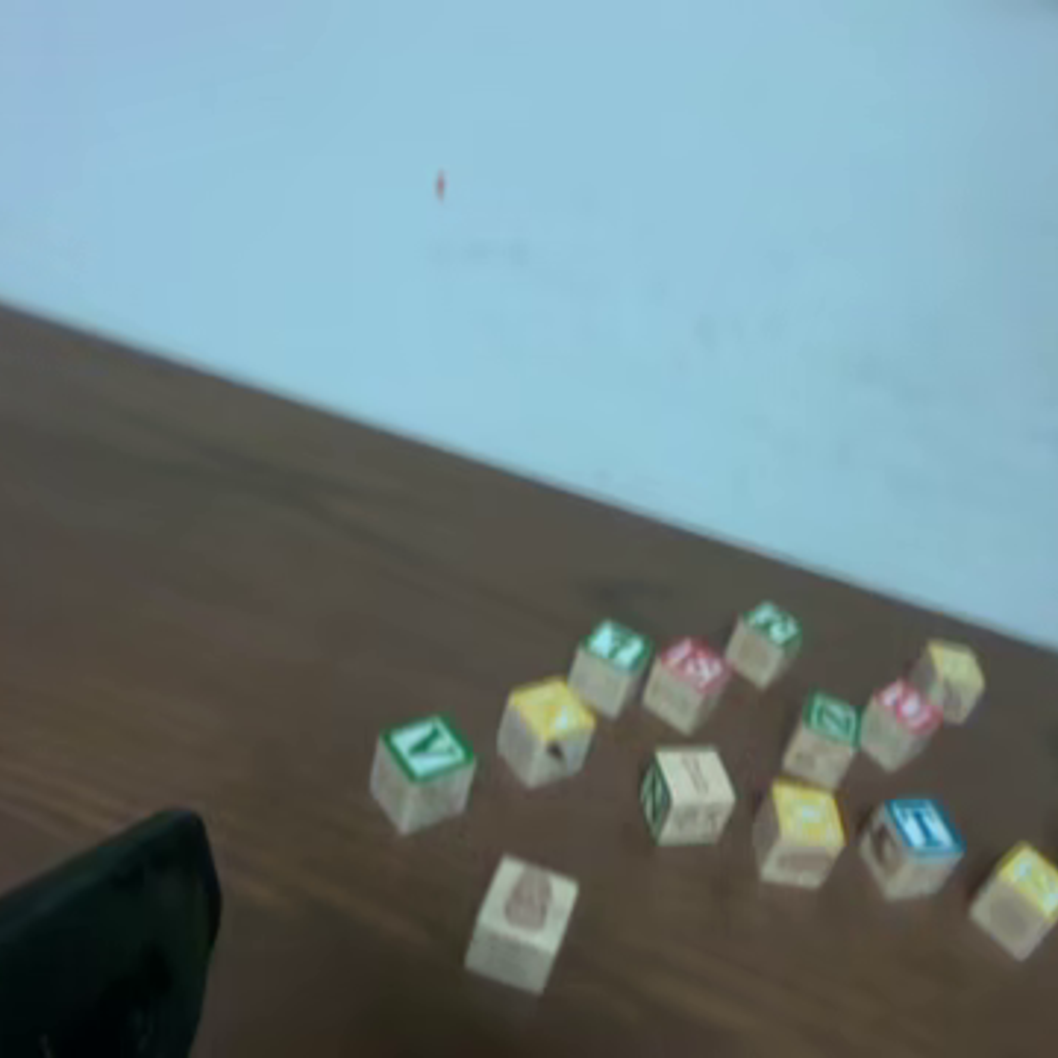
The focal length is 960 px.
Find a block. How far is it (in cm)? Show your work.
Position in the image: (527, 906)
Edge pixels: (502, 979), (541, 868)
Size in the image = √((541 − 502)² + (979 − 868)²) = 118 px
Real size ≈ 4.0 cm
Distance = focal length × real size ÷ size in the image = 960 × 4.0 ÷ 118 = 32.5 cm
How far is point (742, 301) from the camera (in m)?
0.575
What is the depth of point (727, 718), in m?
0.503
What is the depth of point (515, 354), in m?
0.612
